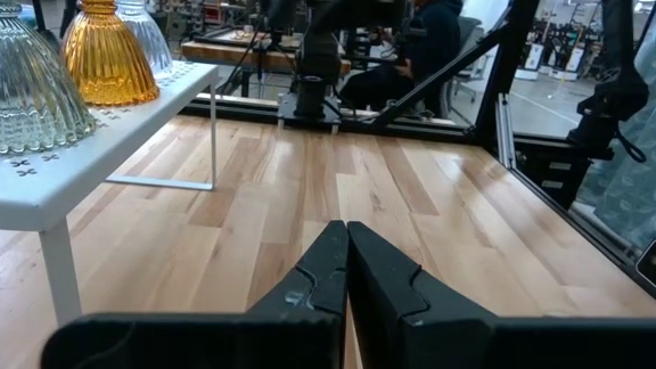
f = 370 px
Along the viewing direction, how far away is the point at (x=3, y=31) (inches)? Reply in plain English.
From the viewpoint of this photo, the point at (x=3, y=31) is 6.8 inches away.
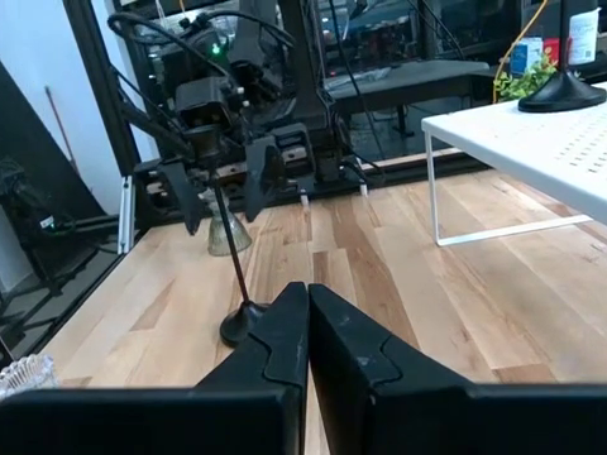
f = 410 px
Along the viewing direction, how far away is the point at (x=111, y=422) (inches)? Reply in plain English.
From the viewpoint of this photo, the point at (x=111, y=422) is 1.3 inches away.
